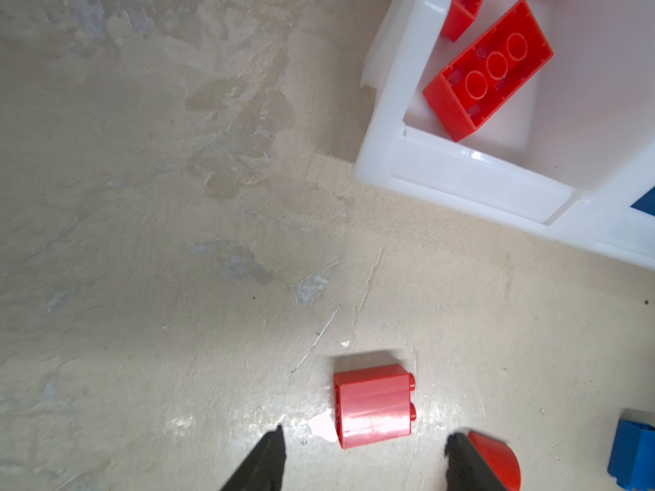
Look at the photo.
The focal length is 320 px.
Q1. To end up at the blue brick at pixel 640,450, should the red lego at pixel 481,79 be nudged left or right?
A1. right

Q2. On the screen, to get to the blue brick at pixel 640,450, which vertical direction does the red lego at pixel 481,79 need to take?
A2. down

